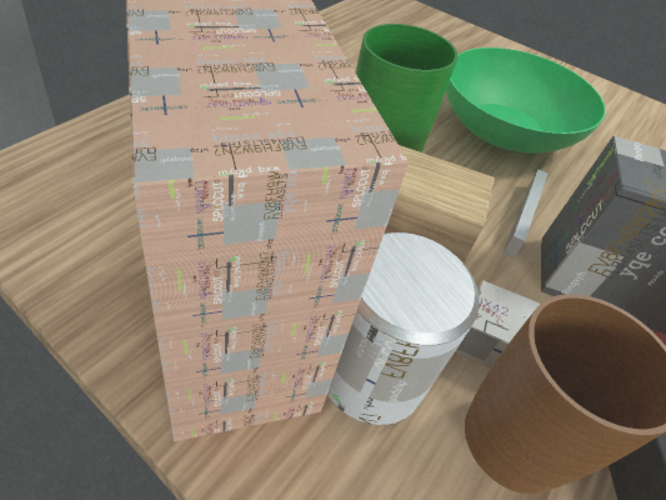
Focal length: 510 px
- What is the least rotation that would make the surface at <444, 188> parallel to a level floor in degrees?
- 0 deg
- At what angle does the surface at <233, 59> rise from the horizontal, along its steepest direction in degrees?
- 0 deg
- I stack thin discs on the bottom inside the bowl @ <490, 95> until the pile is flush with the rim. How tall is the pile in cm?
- 5.2 cm
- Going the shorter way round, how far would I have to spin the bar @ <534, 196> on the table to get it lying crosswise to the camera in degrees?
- 62 deg
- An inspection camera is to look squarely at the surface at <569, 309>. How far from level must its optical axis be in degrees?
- 0 deg
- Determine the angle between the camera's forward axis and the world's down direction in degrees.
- 41 deg
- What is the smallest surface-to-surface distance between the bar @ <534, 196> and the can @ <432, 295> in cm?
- 13.9 cm
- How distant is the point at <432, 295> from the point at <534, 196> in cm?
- 25.4 cm
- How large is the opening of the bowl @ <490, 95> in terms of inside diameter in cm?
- 16.0 cm
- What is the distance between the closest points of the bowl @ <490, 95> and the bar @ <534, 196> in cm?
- 2.1 cm
